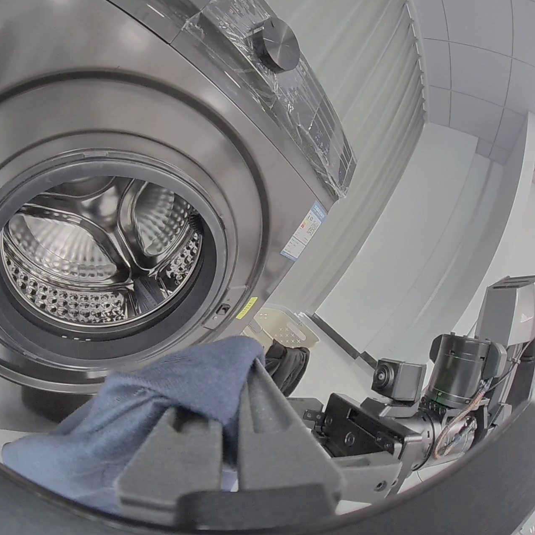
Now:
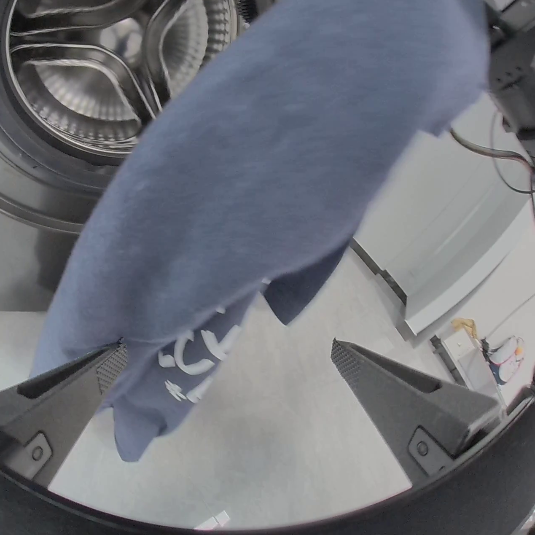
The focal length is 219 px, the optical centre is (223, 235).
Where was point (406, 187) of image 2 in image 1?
[373, 270]
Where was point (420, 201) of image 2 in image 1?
[389, 282]
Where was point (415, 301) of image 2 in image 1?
hidden
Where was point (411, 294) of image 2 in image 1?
hidden
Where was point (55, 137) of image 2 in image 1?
[46, 317]
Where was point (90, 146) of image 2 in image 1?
[73, 318]
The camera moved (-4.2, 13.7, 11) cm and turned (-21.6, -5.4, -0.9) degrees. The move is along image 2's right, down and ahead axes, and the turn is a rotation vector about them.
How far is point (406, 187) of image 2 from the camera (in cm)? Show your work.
Match in image 1: (373, 270)
Lens distortion: too large to triangulate
Depth by eye: about 177.1 cm
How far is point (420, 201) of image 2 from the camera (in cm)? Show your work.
Match in image 1: (389, 282)
Lens distortion: too large to triangulate
Depth by eye: about 168.3 cm
